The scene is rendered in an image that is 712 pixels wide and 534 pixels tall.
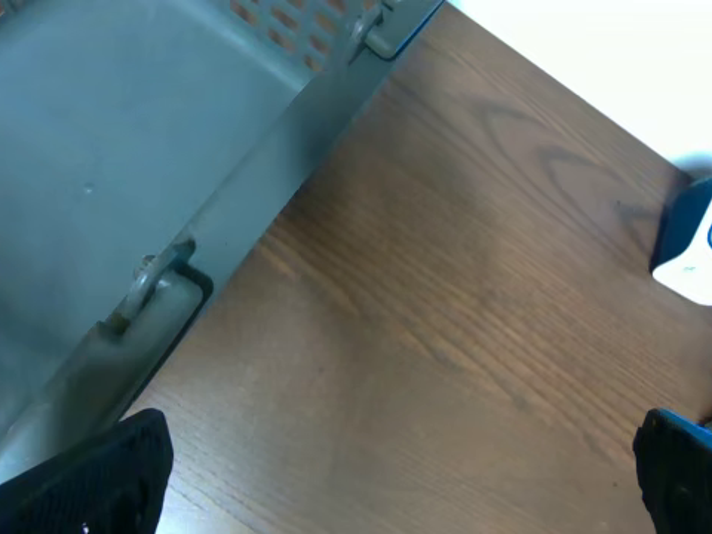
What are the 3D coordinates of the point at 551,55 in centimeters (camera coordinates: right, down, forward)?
(21.6, -23.4, 51.3)

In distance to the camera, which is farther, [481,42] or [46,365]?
[481,42]

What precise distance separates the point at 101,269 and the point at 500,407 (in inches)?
13.62

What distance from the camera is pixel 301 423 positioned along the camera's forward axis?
383mm

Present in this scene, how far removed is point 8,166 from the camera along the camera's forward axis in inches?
14.80

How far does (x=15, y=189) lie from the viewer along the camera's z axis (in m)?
0.37

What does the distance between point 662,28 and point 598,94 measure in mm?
100

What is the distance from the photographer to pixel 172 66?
424 mm

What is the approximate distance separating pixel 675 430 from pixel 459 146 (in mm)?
429

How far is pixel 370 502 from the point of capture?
0.38m

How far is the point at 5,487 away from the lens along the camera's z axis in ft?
0.22

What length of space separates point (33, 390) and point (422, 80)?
419mm

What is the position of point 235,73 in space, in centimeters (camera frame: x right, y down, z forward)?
(-10.6, -17.1, 43.7)

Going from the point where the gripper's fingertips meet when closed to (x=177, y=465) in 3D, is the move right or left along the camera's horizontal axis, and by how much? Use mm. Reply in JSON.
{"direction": "left", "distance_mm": 135}

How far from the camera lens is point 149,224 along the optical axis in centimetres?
38.8

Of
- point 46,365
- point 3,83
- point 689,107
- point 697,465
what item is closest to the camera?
point 697,465

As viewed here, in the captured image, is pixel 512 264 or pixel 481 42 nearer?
pixel 512 264

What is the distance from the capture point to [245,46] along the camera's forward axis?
44.2 cm

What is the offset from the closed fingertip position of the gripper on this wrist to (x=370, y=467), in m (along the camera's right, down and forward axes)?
(0.004, 0.128, 0.292)

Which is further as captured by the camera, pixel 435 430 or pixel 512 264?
pixel 512 264

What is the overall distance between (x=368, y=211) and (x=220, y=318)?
0.512ft

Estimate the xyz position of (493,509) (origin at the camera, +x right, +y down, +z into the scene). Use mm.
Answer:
(118, 208, 402)

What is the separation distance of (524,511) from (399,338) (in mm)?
187

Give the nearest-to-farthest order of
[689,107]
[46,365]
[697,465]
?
[697,465] → [46,365] → [689,107]

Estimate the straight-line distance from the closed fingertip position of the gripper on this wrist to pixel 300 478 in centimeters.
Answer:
31.1

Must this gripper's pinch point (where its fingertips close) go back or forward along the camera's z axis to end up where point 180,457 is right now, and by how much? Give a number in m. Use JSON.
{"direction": "forward", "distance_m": 0.263}

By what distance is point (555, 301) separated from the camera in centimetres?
46.3
